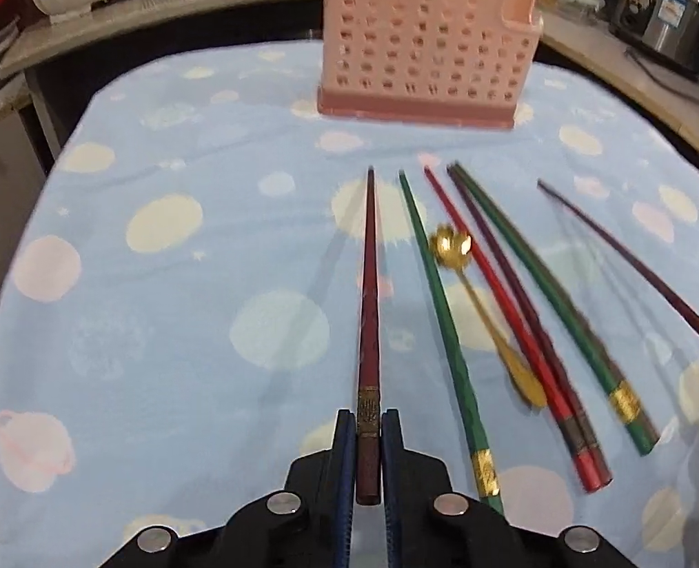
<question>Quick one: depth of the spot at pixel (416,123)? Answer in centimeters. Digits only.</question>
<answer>34.7</answer>
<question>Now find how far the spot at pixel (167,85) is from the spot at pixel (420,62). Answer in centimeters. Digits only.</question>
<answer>26.2</answer>
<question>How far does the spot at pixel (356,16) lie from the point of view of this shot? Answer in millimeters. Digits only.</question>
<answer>280</answer>
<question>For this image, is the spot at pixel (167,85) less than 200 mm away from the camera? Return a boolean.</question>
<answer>False</answer>
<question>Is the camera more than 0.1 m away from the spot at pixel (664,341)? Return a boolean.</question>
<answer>True</answer>
